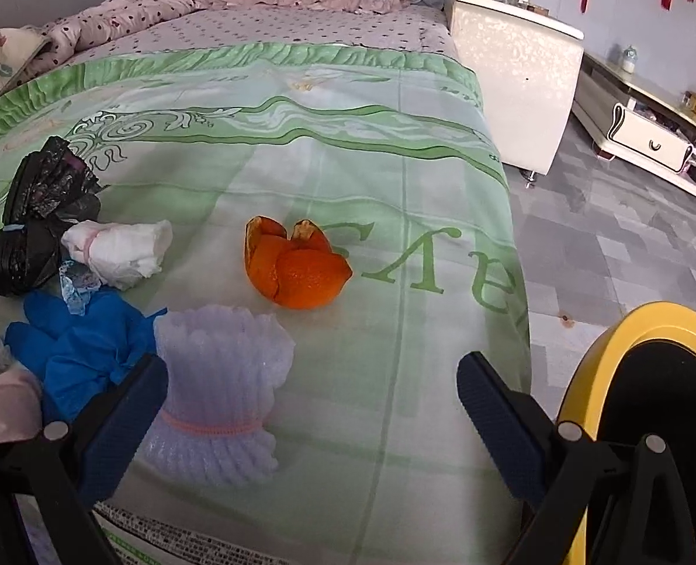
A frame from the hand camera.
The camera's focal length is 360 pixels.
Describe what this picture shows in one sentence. Two dark gripper fingers reach over a bed with a green and white cover, where an orange peel, a blue glove, a pale foam net and other scraps lie, with a yellow-rimmed bin to the right.
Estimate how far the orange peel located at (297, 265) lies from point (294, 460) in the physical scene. 9.3 centimetres
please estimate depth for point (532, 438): 7.0 centimetres
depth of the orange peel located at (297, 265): 17.5 centimetres
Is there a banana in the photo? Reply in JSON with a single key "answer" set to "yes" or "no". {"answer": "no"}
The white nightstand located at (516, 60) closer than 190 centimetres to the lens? yes
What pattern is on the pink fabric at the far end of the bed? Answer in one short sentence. It is covered in small dark spots.
